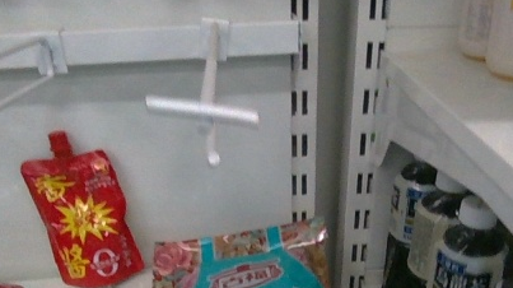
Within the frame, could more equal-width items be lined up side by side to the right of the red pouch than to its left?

yes

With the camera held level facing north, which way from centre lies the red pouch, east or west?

west

